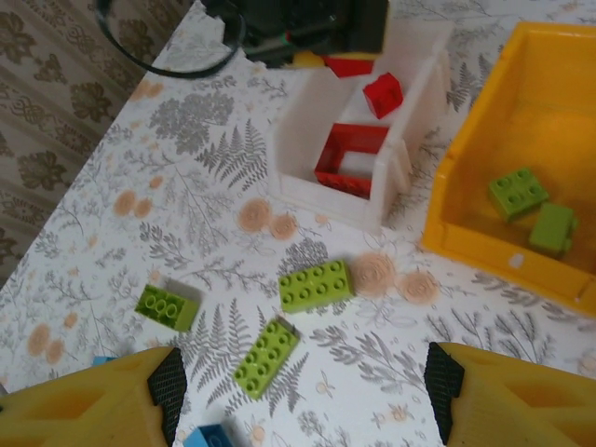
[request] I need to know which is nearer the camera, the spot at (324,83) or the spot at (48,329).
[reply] the spot at (324,83)
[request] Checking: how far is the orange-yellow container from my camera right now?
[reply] ~30.5 centimetres
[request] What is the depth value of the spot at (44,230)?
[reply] ~55.2 centimetres
